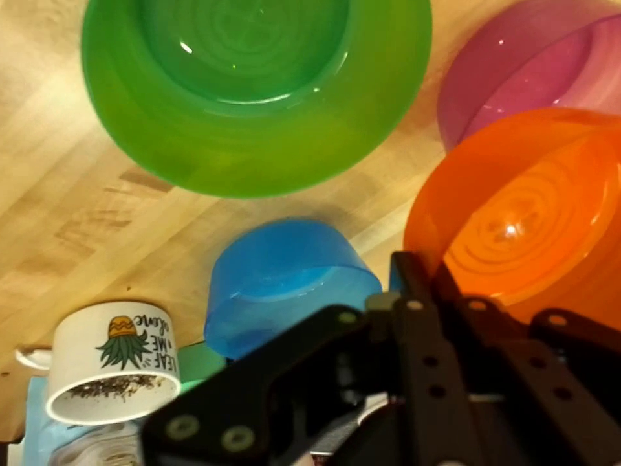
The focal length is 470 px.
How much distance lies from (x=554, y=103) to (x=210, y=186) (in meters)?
0.206

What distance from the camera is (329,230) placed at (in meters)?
0.316

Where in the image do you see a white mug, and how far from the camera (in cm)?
[113,369], 29.6 cm

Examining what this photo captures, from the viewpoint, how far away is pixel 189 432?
8.3 centimetres

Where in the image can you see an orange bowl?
(541, 214)

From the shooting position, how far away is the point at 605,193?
0.620 ft

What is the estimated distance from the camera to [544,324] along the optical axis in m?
0.115

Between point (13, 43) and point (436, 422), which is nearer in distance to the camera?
point (436, 422)

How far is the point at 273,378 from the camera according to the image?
9.5cm

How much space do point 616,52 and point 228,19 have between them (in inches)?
8.04

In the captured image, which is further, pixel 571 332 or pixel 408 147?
pixel 408 147

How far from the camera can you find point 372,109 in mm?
205

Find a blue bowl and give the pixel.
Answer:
(289,284)

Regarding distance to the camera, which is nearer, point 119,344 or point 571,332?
point 571,332

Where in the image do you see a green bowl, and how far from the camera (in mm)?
(256, 152), 221 mm

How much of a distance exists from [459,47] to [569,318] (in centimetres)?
16.4

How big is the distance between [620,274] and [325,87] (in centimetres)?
15.4

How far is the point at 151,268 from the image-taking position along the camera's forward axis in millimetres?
311

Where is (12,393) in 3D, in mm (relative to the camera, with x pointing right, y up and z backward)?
(-236, -128, -391)

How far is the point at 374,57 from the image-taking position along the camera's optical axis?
0.655 feet

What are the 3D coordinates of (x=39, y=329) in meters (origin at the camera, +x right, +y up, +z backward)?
(-0.182, -0.065, -0.331)
